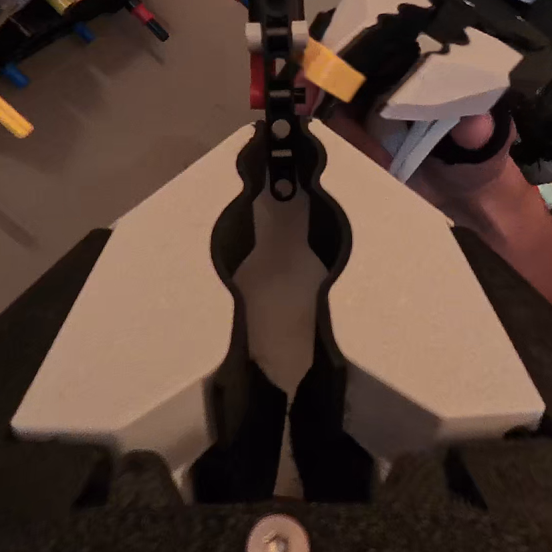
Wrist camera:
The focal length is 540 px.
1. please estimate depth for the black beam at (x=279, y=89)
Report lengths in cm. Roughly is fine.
13 centimeters
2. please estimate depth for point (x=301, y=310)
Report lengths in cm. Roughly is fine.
25 centimeters
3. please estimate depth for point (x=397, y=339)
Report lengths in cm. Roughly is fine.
8 centimeters
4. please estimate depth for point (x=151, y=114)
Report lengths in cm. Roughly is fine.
23 centimeters
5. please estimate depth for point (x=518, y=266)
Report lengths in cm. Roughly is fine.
36 centimeters
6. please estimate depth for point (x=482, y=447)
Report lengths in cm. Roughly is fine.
7 centimeters
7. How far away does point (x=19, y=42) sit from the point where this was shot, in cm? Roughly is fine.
16 centimeters
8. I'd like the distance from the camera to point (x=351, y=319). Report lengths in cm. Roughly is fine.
8 centimeters
